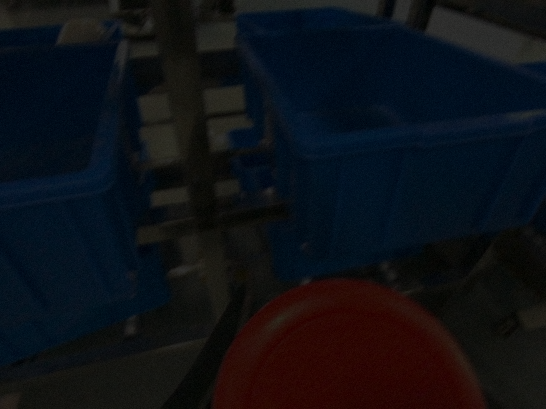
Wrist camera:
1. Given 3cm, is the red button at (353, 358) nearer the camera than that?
no
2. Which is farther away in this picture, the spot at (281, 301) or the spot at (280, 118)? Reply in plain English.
The spot at (280, 118) lies farther out.
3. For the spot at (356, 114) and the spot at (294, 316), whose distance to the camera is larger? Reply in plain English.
The spot at (356, 114), it's more distant.
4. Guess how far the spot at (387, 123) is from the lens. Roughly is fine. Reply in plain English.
Close to 78cm.
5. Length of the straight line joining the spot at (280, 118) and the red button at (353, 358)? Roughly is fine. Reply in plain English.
It comes to 34cm.
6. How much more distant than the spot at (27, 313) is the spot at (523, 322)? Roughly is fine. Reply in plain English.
Roughly 69cm.
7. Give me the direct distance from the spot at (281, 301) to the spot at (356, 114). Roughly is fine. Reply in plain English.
roughly 80cm
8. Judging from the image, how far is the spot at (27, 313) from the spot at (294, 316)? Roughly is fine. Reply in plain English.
Roughly 40cm in a straight line.
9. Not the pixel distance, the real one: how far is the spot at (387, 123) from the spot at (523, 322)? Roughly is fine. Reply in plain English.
approx 77cm
